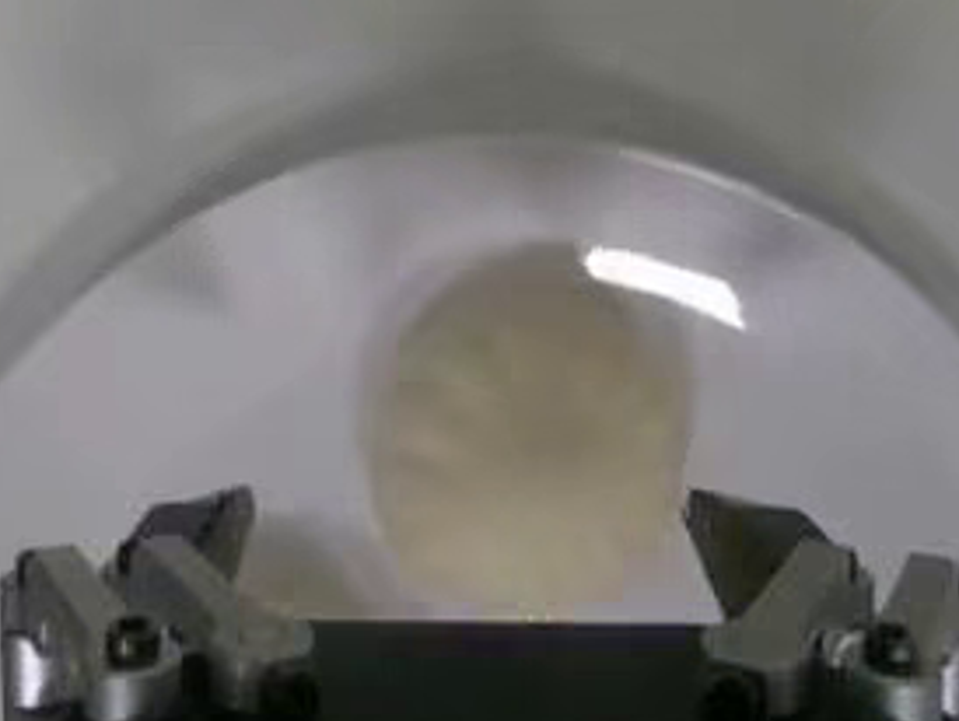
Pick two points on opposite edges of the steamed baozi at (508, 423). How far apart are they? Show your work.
Physical size ≈ 8.1 cm
Opposite edges: (377, 403), (685, 450)
Apparent size = √((685 - 377)² + (450 - 403)²) = 312 px
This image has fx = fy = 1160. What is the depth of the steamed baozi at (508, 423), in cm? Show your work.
Depth = focal length × physical size / apparent size = 1160 × 8.1 / 312 = 30.1 cm
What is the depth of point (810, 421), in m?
0.304
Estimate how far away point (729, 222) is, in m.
0.297
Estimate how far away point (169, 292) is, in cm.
27.8
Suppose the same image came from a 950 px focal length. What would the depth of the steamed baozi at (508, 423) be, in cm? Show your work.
Depth = focal length × physical size / apparent size = 950 × 8.1 / 312 = 24.7 cm
